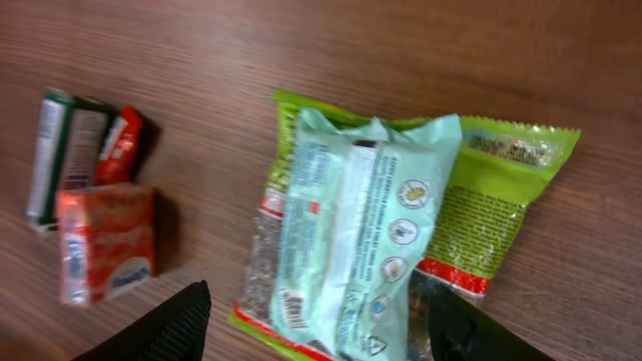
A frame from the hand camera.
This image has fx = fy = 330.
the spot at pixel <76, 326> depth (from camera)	288 mm
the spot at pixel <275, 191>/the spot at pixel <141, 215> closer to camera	the spot at pixel <275, 191>
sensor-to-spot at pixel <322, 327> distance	157 mm
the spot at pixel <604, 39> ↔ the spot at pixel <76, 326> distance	424 mm
